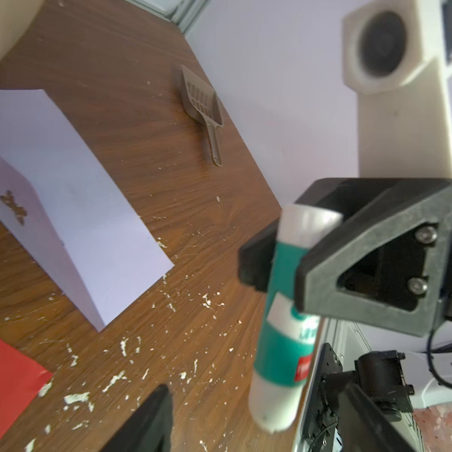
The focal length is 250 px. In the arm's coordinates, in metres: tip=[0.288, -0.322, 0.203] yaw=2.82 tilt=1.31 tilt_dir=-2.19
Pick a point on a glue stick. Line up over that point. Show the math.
Glue stick: at (284, 336)
Where the gripper would land: (74, 434)
Error right in the image: about -0.003 m
Error up in the image: about 0.014 m
Image right, in the arm's axes = (cos(yaw), sin(yaw)) = (cos(2.82), sin(2.82)) = (-0.949, 0.316)
Image up, in the arm's axes = (-sin(yaw), cos(yaw)) = (-0.316, -0.949)
Move = error right * image right + error up * image up = -0.003 * (-0.949, 0.316) + 0.014 * (-0.316, -0.949) = (-0.002, -0.014) m
New position = tip + move = (0.288, -0.322) + (-0.002, -0.014) = (0.286, -0.336) m
Distance to move = sqrt((-0.002)^2 + (-0.014)^2) = 0.014 m
Lined up before the move (within 0.02 m)? 0.014 < 0.02, so yes
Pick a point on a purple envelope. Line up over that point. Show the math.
Purple envelope: at (49, 196)
Where the gripper would land: (74, 434)
Error right in the image: about -0.095 m
Error up in the image: about 0.162 m
Image right, in the arm's axes = (cos(yaw), sin(yaw)) = (cos(2.82), sin(2.82)) = (-0.949, 0.316)
Image up, in the arm's axes = (-sin(yaw), cos(yaw)) = (-0.316, -0.949)
Move = error right * image right + error up * image up = -0.095 * (-0.949, 0.316) + 0.162 * (-0.316, -0.949) = (0.039, -0.184) m
New position = tip + move = (0.288, -0.322) + (0.039, -0.184) = (0.327, -0.506) m
Distance to move = sqrt(0.039^2 + (-0.184)^2) = 0.188 m
Lined up before the move (within 0.02 m)? 0.188 >= 0.02, so no
